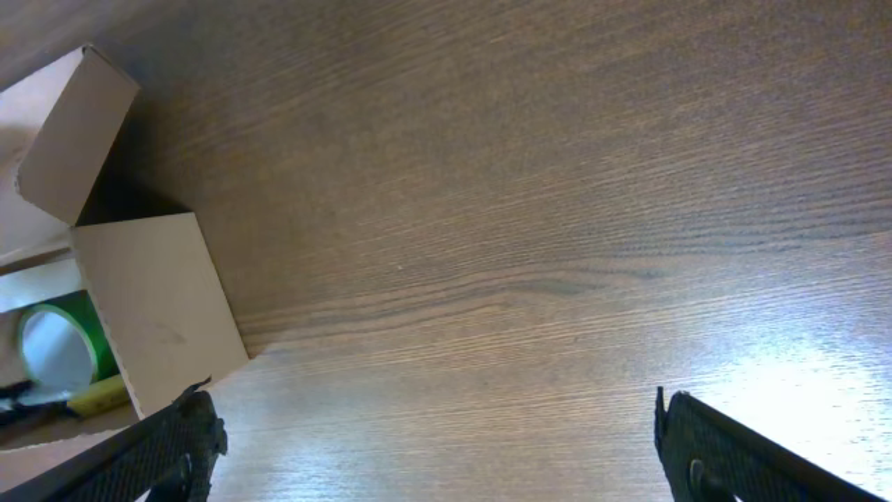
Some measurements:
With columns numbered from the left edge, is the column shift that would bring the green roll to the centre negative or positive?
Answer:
positive
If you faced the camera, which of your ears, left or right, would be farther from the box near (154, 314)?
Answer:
left
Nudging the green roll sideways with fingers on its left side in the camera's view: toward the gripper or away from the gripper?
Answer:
toward the gripper
